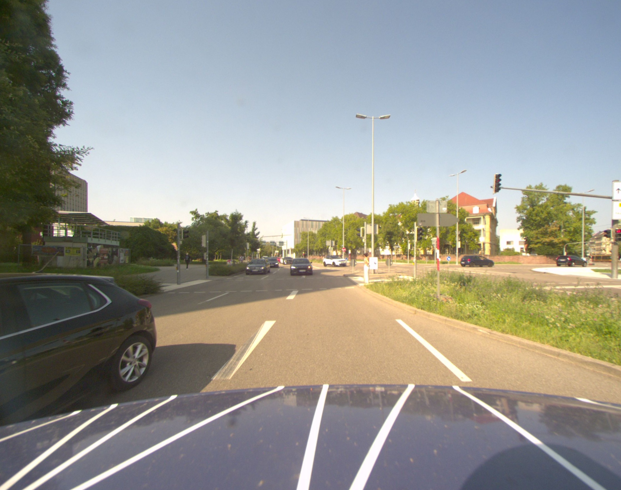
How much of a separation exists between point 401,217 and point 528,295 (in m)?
72.3

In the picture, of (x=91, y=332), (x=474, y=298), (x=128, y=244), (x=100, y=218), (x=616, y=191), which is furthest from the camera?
(x=100, y=218)

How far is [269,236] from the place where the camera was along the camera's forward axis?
46721mm

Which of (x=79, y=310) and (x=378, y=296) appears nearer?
(x=79, y=310)

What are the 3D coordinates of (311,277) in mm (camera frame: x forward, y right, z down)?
(19666, 80, 2542)

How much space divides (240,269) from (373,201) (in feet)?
47.8

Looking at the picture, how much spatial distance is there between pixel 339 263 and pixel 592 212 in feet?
227

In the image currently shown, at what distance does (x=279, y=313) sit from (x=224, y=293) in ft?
18.2

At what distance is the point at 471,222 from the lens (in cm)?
7254

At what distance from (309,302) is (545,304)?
6.71 meters

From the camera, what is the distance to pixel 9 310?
7.46 ft

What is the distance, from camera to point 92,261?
21050mm

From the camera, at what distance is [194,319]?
23.4 ft

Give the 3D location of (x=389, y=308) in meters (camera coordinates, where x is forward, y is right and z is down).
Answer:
(7.48, 2.41, 1.96)

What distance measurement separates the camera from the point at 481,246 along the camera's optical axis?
250 ft

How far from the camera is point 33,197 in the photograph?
796 centimetres

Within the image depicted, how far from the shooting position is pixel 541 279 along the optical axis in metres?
14.4

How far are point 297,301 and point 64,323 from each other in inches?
265

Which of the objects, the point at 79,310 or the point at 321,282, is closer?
the point at 79,310

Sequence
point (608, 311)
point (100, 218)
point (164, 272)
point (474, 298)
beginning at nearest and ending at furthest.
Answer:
point (608, 311), point (474, 298), point (164, 272), point (100, 218)

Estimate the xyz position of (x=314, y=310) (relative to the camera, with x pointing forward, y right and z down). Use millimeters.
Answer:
(7748, 139, 2033)

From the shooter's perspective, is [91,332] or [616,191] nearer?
[91,332]

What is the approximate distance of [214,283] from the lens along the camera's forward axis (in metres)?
16.9
